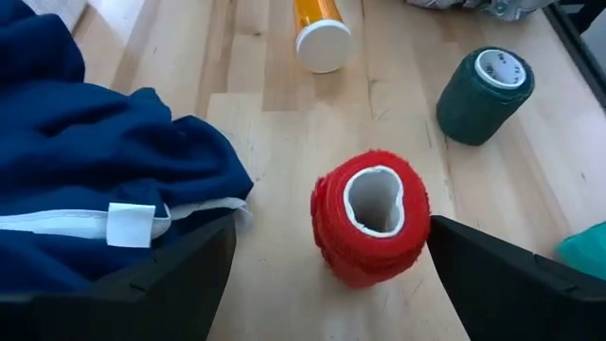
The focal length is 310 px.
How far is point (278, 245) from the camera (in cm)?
19.3
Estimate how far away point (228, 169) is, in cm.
16.8
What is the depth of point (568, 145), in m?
0.229
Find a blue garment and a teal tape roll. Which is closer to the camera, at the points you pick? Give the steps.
Blue garment: at (98, 151), depth ~ 12.7 cm
Teal tape roll: at (489, 89), depth ~ 18.8 cm
Comparison: 12.7 < 18.8
Closer to the camera: blue garment
